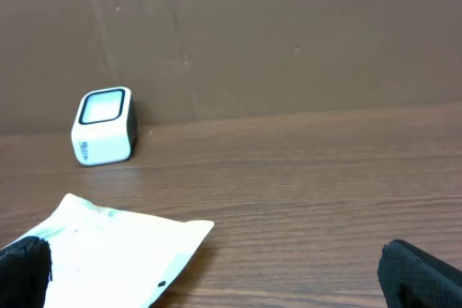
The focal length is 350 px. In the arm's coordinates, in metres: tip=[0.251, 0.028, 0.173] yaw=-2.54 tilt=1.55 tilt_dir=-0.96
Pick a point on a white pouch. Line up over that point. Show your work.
White pouch: pixel (102, 258)
Spot straight below the gripper: below the picture
Offset right in the picture ~ -0.137 m
Offset up in the picture ~ 0.170 m
Picture right, in the arm's axes = (cos(yaw), sin(yaw)) = (cos(-2.54), sin(-2.54)) = (-0.824, -0.566)
Picture up, in the arm's axes = (-sin(yaw), cos(yaw)) = (0.566, -0.824)
Move = offset right * picture right + offset up * picture up = -0.137 * (-0.824, -0.566) + 0.170 * (0.566, -0.824) = (0.209, -0.063) m
Target = tip + move = (0.251, 0.028) + (0.209, -0.063) = (0.460, -0.035) m
Distance to move = sqrt(0.209**2 + (-0.063)**2) = 0.218 m
Lined up before the move (within 0.02 m)? 0.218 >= 0.02, so no
